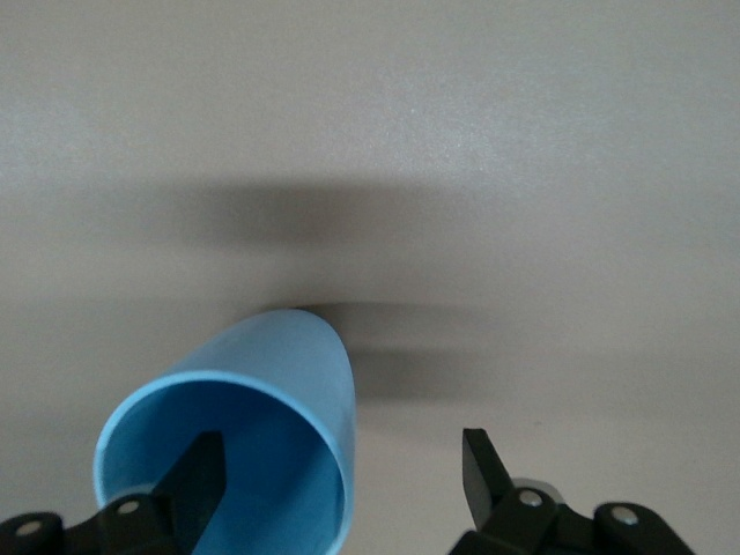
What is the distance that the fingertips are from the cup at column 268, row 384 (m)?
0.052 m
